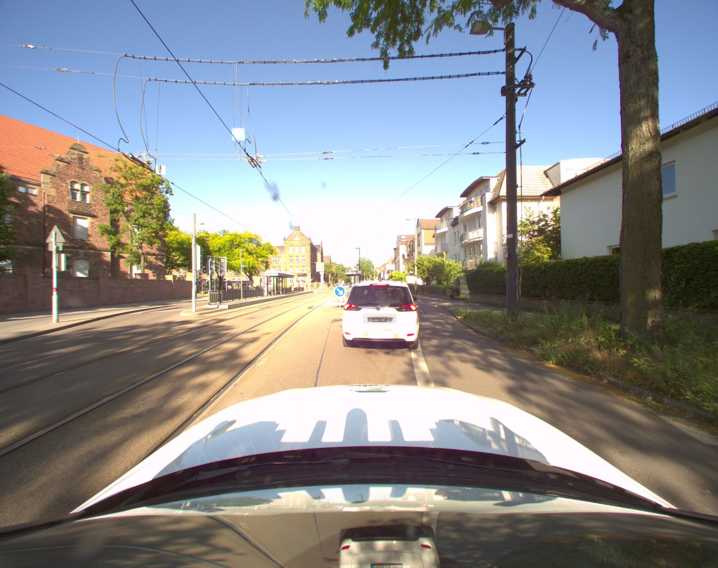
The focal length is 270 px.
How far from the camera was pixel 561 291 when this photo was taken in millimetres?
10651

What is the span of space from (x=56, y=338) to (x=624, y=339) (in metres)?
14.5

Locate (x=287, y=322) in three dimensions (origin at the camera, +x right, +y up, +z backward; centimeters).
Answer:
(-317, -164, -1106)

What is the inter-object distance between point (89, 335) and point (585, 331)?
1400 centimetres

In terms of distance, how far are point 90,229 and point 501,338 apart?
143 ft

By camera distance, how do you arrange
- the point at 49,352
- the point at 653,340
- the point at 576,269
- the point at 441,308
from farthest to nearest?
the point at 441,308 > the point at 576,269 > the point at 49,352 > the point at 653,340

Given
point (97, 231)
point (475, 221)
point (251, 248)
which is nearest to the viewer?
point (475, 221)

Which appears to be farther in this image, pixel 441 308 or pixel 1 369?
pixel 441 308

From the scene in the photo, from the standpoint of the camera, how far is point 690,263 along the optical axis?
6.53 m

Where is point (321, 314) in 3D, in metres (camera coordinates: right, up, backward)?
(-2.29, -1.70, -14.56)

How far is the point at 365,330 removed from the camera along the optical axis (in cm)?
590

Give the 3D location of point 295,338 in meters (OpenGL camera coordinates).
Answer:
(-1.92, -1.57, -7.59)

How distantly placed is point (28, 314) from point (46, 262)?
71.1ft

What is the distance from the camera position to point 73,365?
18.2 feet

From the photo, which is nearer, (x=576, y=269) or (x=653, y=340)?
(x=653, y=340)

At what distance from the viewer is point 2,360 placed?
6.02 meters

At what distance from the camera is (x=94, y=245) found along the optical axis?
3154 centimetres

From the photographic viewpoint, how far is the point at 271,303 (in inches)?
950

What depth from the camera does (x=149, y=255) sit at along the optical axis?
36913mm

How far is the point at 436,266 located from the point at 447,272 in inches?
68.6

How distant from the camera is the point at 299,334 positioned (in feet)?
26.9

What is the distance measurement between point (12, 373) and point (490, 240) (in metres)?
27.3

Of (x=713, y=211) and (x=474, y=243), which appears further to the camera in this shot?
(x=474, y=243)
